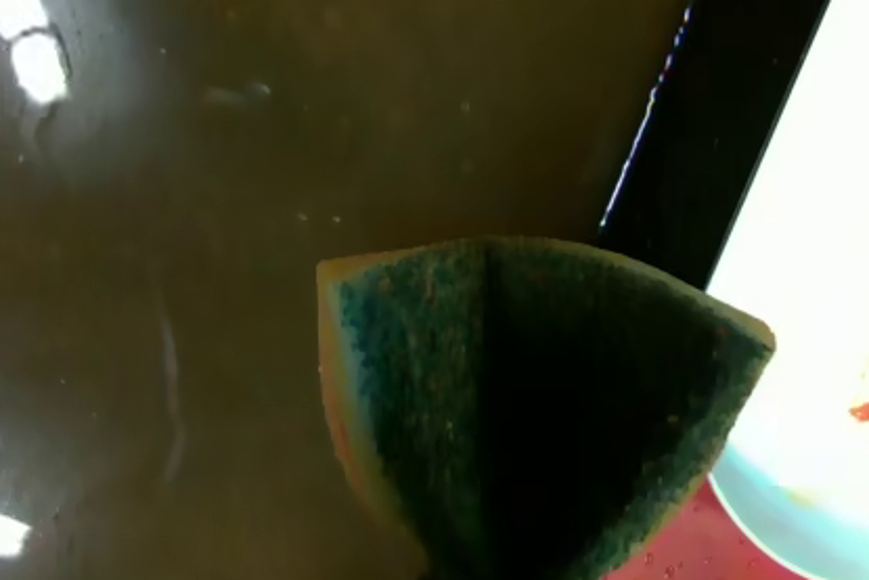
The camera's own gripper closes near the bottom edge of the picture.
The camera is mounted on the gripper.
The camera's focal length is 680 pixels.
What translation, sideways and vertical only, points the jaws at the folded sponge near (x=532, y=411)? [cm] right 0.3, up 3.1
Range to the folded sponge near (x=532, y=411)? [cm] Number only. 7.5
